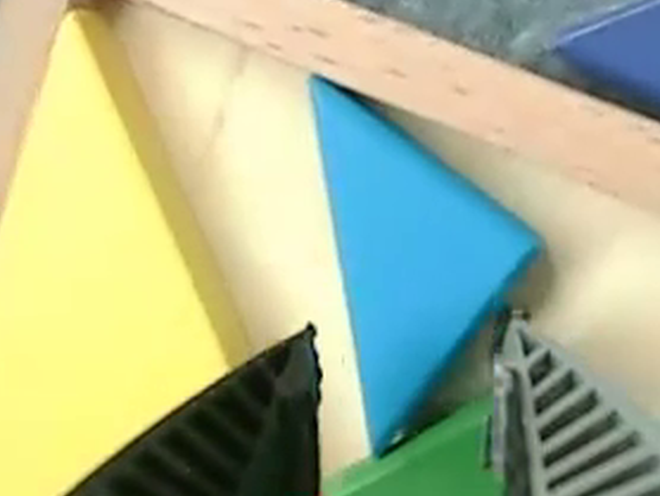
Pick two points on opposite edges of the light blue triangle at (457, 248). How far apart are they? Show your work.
Physical size ≈ 2.3 cm
Edges: (341, 268), (533, 236)
Size in pixels = √((533 − 341)² + (268 − 236)²) = 195 px
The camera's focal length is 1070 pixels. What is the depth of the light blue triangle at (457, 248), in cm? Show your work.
Depth = focal length × physical size / size in pixels = 1070 × 2.3 / 195 = 12.6 cm
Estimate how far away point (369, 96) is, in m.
0.134
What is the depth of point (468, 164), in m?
0.134
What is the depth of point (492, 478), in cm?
12.9
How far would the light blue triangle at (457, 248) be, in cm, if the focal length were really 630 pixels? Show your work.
Depth = focal length × physical size / size in pixels = 630 × 2.3 / 195 = 7.4 cm
